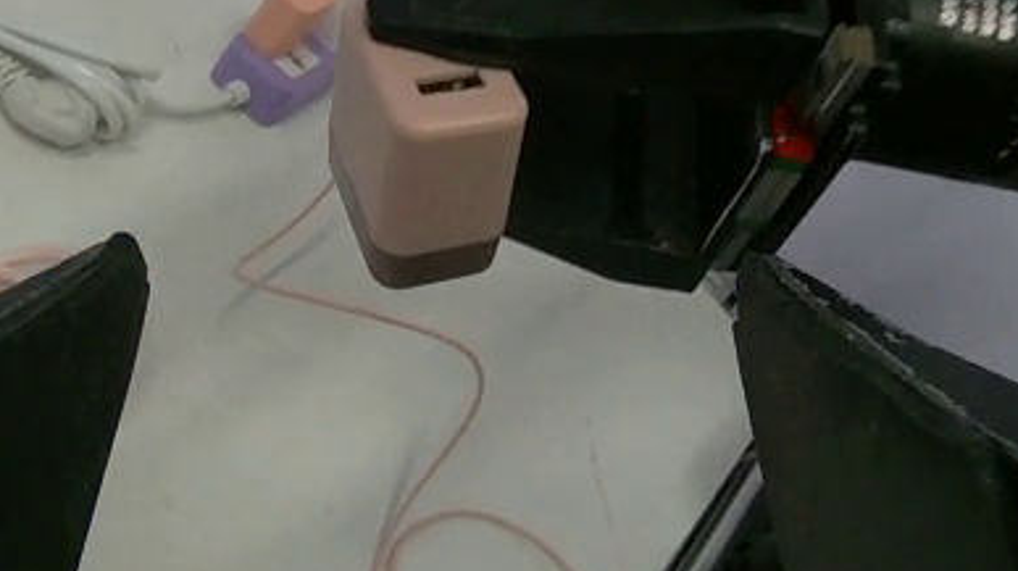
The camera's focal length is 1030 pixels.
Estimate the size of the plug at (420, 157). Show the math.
Real span ~ 4.4 cm
Opposite edges: (398, 286), (437, 58)
Span in the image = sqrt((437 - 398)**2 + (286 - 58)**2) = 231 px
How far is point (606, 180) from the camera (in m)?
0.233
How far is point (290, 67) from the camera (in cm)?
60.3
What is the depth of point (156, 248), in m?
0.499
